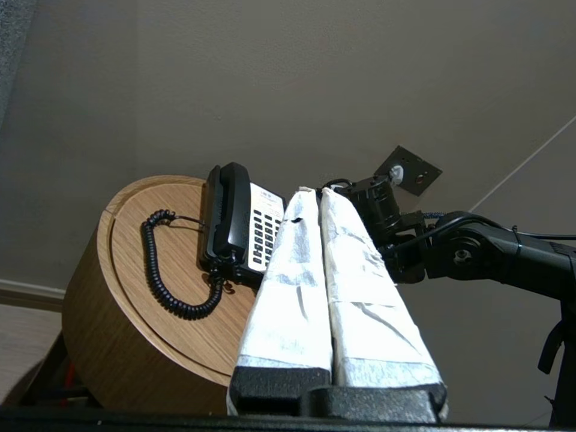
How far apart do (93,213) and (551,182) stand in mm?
1102

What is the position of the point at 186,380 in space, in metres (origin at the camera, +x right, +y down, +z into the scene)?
(-0.114, 0.185, 0.432)

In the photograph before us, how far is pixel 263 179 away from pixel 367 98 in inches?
11.21

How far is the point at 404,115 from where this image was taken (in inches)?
34.24

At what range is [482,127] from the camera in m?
0.948

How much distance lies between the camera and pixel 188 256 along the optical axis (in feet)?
1.857

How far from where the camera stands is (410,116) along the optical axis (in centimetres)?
87.3

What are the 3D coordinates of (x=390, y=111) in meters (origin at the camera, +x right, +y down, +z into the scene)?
(0.224, -0.228, 0.853)

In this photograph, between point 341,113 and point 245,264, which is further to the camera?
point 341,113

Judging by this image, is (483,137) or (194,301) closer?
(194,301)

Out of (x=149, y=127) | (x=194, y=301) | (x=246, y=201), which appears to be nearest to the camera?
(x=194, y=301)

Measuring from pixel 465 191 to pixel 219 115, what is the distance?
0.728m

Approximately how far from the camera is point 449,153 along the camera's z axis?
3.226ft

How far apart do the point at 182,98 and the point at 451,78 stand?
55.9 centimetres

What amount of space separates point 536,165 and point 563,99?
6.74 inches

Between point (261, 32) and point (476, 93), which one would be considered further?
point (476, 93)

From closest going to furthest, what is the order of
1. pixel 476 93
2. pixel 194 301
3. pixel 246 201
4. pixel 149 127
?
pixel 194 301
pixel 246 201
pixel 149 127
pixel 476 93

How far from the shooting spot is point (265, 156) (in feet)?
2.802

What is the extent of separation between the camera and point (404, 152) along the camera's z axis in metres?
0.940

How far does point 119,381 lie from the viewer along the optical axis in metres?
0.460

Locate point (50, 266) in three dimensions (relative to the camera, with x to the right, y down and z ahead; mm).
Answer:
(-580, 122, 938)

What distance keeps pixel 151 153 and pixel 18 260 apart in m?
0.441

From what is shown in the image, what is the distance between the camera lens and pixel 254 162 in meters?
0.855
